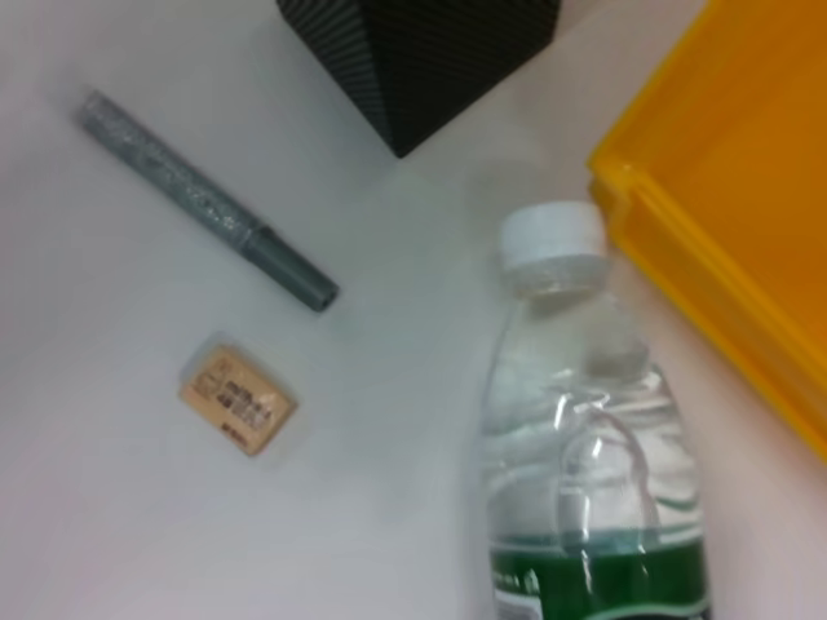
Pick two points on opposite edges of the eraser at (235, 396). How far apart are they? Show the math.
Actual span ≈ 2.4 cm
Edges: (212, 424), (260, 367)
Span in pixels = √((260 - 212)² + (424 - 367)²) = 75 px
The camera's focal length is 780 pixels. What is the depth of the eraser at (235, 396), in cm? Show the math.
Distance = focal length × actual span / span in pixels = 780 × 2.4 / 75 = 25.0 cm
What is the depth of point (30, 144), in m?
0.284
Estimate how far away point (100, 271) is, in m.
0.274
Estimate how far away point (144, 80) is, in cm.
28.6
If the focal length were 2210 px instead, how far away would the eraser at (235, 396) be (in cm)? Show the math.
Distance = focal length × actual span / span in pixels = 2210 × 2.4 / 75 = 70.7 cm
